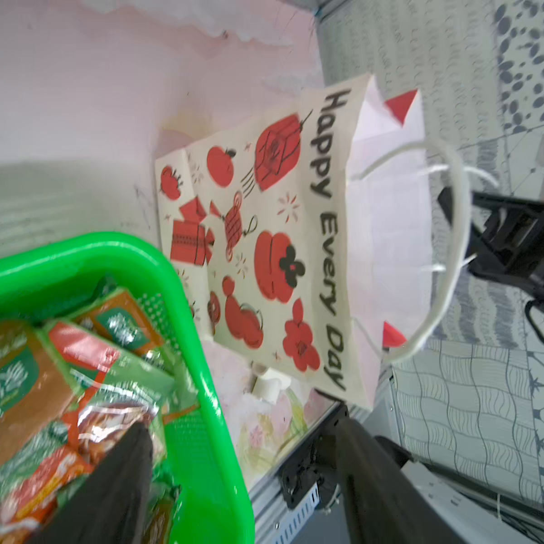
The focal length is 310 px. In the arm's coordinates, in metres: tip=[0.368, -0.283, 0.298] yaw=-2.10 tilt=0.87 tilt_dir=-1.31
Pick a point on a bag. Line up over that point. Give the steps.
Bag: pixel (297, 250)
Going straight down, the gripper lands at: (86, 351)
Gap right in the image ≈ 0.097 m
Gap up in the image ≈ 0.072 m
Image right, in the arm's axes = (cos(yaw), sin(yaw)) = (cos(-2.10), sin(-2.10)) = (-0.505, -0.863)
Image up, in the arm's axes = (-sin(yaw), cos(yaw)) = (0.863, -0.505)
Move = gap right · image right + gap up · image up = 0.097 · (-0.505, -0.863) + 0.072 · (0.863, -0.505) = (0.013, -0.120) m
Goal = tip + move = (0.368, -0.283) + (0.013, -0.120) = (0.381, -0.403) m
Length of the move = √(0.013² + (-0.120)²) = 0.121 m
Lined up to begin with (within 0.02 m)? 0.121 ≥ 0.02, so no
